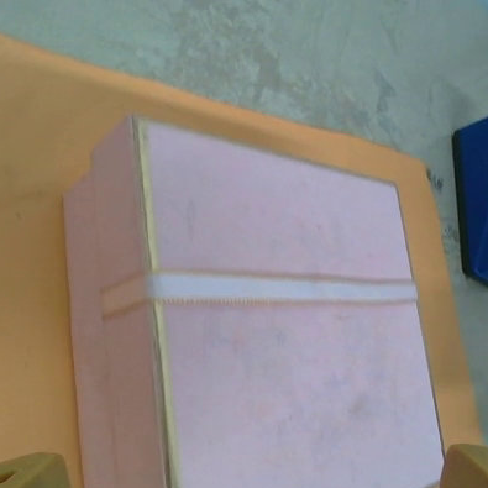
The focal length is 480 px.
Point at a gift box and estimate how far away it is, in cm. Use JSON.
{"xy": [256, 394], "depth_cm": 16.2}
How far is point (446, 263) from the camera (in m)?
0.411
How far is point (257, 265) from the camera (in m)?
0.173
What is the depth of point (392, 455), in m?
0.201
